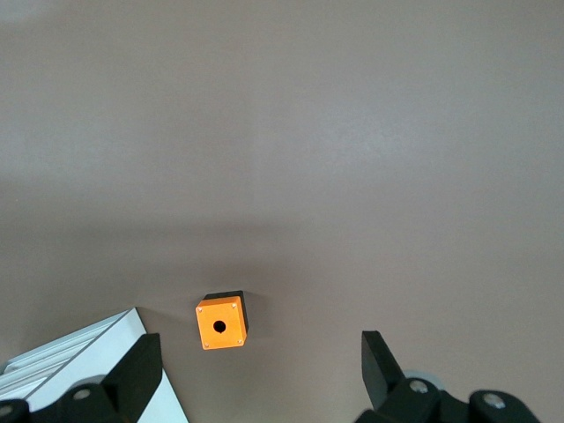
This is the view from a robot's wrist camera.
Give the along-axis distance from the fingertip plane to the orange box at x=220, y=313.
401 millimeters.
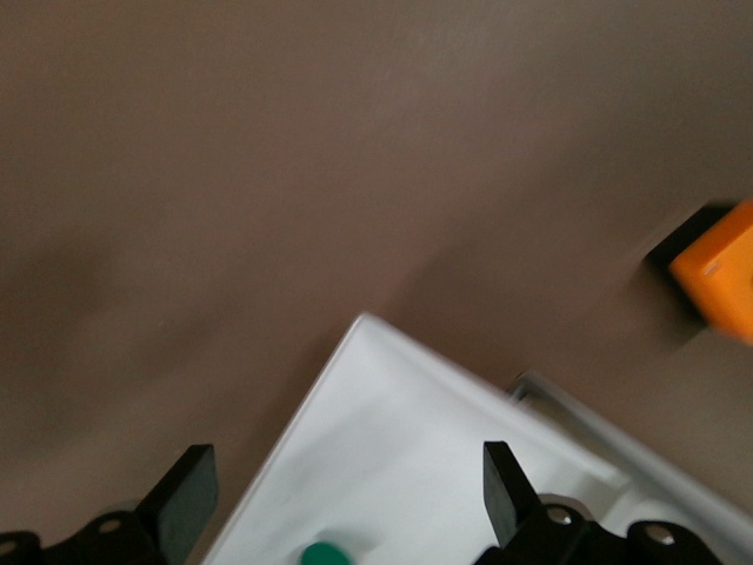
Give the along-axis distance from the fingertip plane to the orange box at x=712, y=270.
163 millimeters.
